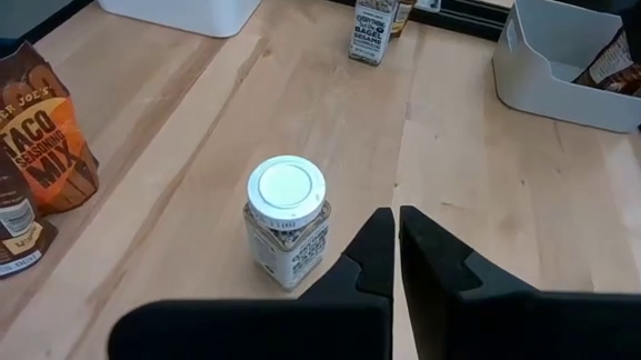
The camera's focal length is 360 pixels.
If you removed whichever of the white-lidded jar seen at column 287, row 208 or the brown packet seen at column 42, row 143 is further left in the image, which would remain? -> The white-lidded jar
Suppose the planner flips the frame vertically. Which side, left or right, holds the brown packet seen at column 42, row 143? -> Left
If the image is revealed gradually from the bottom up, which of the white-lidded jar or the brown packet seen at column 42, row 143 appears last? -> The brown packet
